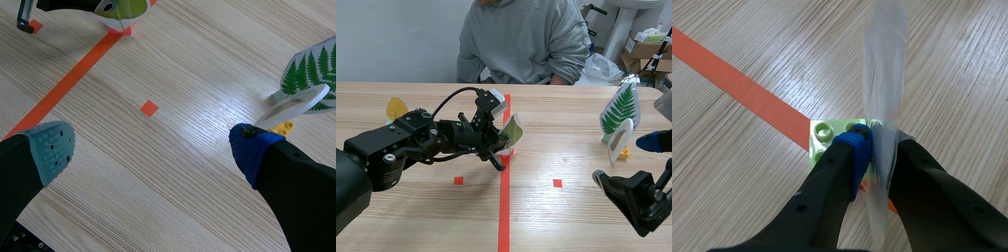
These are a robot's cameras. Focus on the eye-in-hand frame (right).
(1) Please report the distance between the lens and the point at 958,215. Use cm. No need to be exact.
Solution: It's about 7 cm away.
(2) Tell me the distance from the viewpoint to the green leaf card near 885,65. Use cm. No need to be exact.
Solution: 19 cm, roughly.
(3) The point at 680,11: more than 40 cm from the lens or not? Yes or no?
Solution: no
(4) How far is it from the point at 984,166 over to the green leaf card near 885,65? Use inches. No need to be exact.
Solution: Close to 4 in.
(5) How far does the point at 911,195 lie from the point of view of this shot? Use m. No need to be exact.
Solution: Around 0.10 m.
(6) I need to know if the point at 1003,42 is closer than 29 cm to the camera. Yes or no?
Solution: yes
